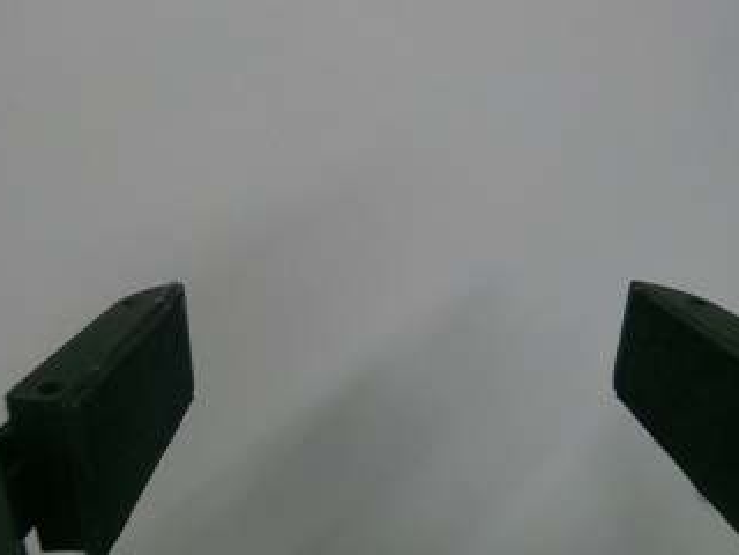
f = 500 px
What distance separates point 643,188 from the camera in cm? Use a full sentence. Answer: Relative to the camera, point 643,188 sits at a depth of 18.5 cm.
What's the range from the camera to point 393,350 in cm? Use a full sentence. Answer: The depth of point 393,350 is 15.2 cm.
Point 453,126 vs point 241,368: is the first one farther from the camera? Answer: Yep.
